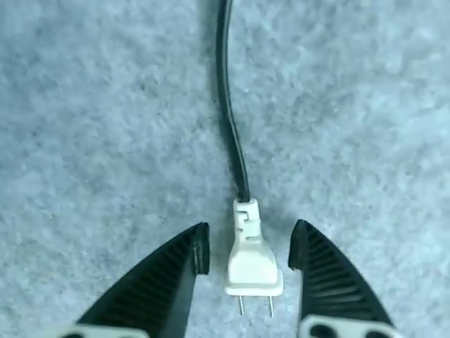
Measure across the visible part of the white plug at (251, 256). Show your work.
Real size ~ 1.8 cm
Edge pixels: (230, 255), (275, 259)
Size in the image = sqrt((275 - 230)**2 + (259 - 255)**2) = 45 px
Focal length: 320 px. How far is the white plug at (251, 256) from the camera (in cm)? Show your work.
Depth = focal length * real size / size in the image = 320 * 1.8 / 45 = 12.8 cm
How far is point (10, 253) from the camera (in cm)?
14.0
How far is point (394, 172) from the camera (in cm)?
12.0
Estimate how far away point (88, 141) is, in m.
0.116
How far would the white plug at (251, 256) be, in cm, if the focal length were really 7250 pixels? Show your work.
Depth = focal length * real size / size in the image = 7250 * 1.8 / 45 = 290.0 cm
